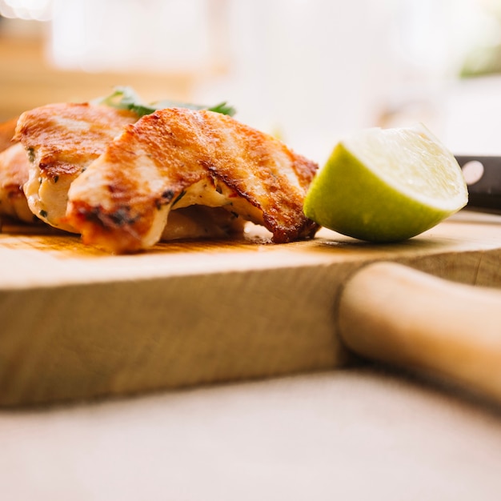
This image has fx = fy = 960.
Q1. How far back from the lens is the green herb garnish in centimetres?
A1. 34.5

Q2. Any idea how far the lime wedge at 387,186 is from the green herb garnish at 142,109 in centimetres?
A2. 10.3

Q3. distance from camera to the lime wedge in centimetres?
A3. 28.9

